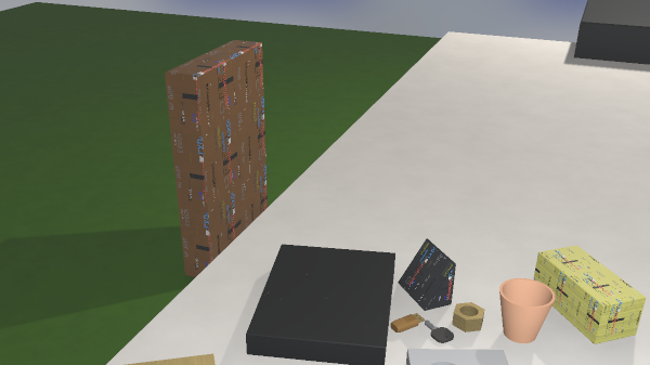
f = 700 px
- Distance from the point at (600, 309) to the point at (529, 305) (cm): 7
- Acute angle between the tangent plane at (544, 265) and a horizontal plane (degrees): 89
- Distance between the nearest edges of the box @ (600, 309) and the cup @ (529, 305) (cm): 4
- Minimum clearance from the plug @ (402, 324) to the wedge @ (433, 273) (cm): 2
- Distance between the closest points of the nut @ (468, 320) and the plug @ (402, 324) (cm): 3
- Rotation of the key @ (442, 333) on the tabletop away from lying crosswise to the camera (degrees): 60
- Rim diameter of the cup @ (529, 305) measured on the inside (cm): 5
